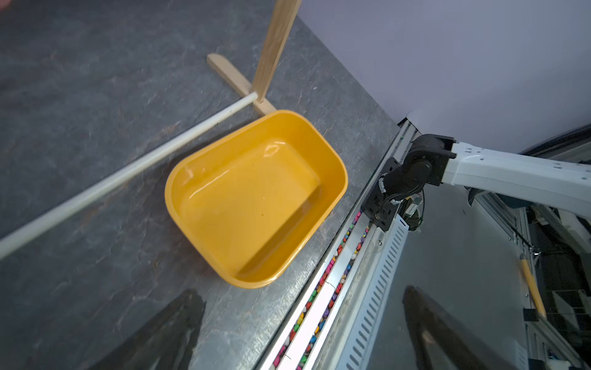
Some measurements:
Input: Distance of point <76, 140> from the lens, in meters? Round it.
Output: 0.25m from the camera.
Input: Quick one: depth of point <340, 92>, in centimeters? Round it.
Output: Looks like 56cm.
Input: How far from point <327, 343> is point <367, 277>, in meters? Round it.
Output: They're about 0.12m apart.
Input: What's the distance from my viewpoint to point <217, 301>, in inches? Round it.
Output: Somewhere near 10in.
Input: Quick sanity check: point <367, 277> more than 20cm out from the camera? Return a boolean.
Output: True
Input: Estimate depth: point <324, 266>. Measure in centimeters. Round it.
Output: 34cm or so.
